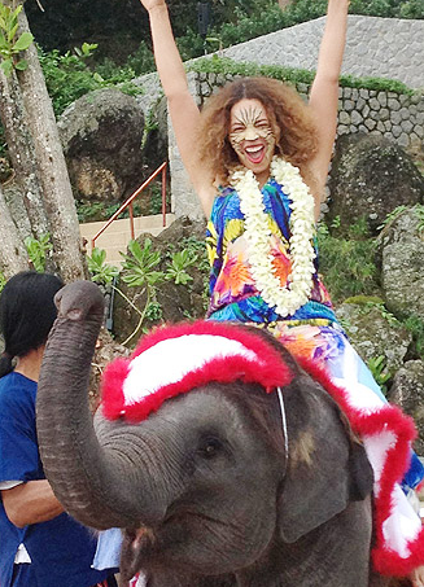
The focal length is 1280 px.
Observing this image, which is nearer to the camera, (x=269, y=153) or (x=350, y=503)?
(x=350, y=503)

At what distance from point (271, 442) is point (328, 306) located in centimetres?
105

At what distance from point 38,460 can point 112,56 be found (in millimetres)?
25280

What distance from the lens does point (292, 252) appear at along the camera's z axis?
152 inches

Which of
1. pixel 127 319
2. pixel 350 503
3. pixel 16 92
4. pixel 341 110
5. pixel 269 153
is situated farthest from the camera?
pixel 341 110

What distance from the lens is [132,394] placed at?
9.61 feet

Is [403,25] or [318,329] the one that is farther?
[403,25]

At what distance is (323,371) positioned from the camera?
134 inches

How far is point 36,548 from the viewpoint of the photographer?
3.53 m

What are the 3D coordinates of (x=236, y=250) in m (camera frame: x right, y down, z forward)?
(0.07, -0.13, 3.88)

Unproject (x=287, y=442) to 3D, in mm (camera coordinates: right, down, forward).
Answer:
(181, 359, 3057)

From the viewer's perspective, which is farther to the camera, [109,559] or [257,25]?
[257,25]

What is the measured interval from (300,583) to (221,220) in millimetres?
1227

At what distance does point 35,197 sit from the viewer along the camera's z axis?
11089mm

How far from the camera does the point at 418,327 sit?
56.4 ft

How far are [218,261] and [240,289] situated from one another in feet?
0.56

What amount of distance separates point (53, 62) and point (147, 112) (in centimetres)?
254

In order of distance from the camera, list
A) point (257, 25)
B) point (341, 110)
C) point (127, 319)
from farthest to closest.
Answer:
1. point (257, 25)
2. point (341, 110)
3. point (127, 319)

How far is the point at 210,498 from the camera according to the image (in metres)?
2.86

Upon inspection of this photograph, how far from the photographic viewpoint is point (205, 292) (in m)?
16.8

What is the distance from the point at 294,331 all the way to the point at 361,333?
43.3 feet

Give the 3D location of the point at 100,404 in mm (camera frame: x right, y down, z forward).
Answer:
(-265, 265, 3023)

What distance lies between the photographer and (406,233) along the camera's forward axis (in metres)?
18.5
